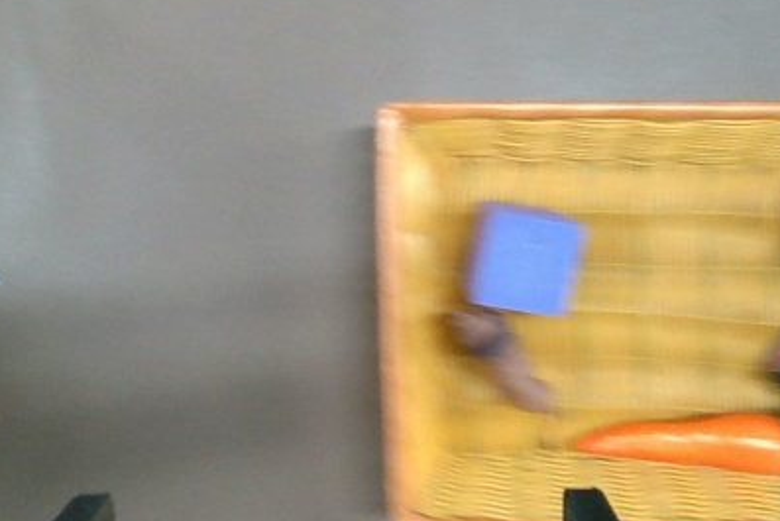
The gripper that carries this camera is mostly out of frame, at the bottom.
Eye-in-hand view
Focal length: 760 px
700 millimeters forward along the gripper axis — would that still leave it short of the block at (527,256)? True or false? False
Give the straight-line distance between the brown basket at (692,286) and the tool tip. 446 millimeters.
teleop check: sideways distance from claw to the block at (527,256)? It comes to 100 millimeters right.
